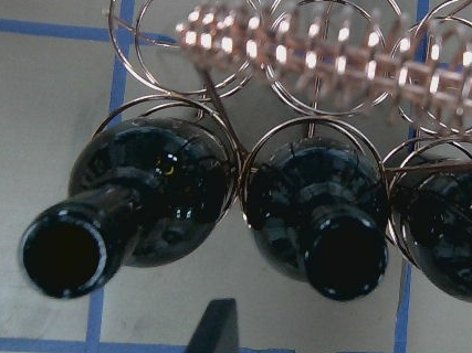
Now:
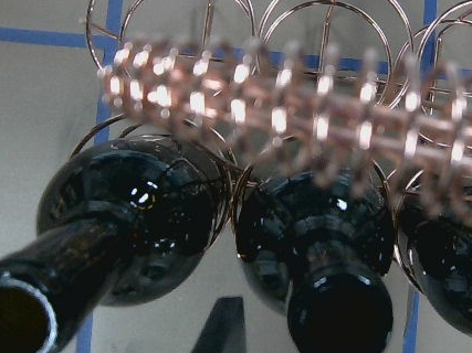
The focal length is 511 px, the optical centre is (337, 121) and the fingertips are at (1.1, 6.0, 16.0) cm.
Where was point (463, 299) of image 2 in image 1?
[450, 264]
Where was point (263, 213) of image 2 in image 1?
[271, 185]
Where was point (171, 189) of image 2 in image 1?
[189, 162]
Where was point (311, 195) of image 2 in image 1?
[313, 167]
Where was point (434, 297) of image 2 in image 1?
[426, 264]
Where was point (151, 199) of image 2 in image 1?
[172, 169]
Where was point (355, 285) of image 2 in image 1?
[357, 226]
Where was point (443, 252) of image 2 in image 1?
[432, 222]
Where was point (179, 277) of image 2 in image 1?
[194, 242]
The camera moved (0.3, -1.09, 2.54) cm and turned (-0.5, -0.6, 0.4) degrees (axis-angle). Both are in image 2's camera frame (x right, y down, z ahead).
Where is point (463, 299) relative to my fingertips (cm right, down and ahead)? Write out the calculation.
Match in image 1: (450, 264)
Lens distortion: small
Without the rotation = (450, 264) rotated by (0.5, 0.6, -0.4) degrees = (456, 259)
Shift in y = 259 − 299 = -40 px
Pixels from centre = 259 − 121 = 138 px
Depth = (focal length × move down − pixels from centre × move ahead) / shift = (511 × (-1.09) − 138 × 2.54) / (-40) = (-556.99 − 350.52) / (-40) = -907.51 / (-40) = 22.7 cm
Right of the camera = (x − centre x) × depth / focal length = (463 − 337) × 22.7 / 511 = 5.6 cm
Down from the camera = (y − centre y) × depth / focal length = (299 − 121) × 22.7 / 511 = 7.9 cm
Offset = (right, down, depth) − fingertips = (5.6, 7.9, 22.7) − (1.1, 6.0, 16.0) = (4.5, 1.9, 6.7) cm
Is that point where the fingertips would close? no
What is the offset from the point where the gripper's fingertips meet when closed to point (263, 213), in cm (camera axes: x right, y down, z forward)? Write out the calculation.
Match in image 1: (271, 185)
Lens distortion: small
Without the rotation = (271, 185) rotated by (0.5, 0.6, -0.4) degrees = (277, 181)
Shift in y = 181 − 213 = -32 px
Pixels from centre = 181 − 121 = 60 px
Depth = (focal length × move down − pixels from centre × move ahead) / shift = (511 × (-1.09) − 60 × 2.54) / (-32) = (-556.99 − 152.4) / (-32) = -709.39 / (-32) = 22.2 cm
Right of the camera = (x − centre x) × depth / focal length = (263 − 337) × 22.2 / 511 = -3.2 cm
Down from the camera = (y − centre y) × depth / focal length = (213 − 121) × 22.2 / 511 = 4.0 cm
Offset = (right, down, depth) − fingertips = (-3.2, 4.0, 22.2) − (1.1, 6.0, 16.0) = (-4.3, -2.0, 6.2) cm
Is that point where the fingertips would close? no
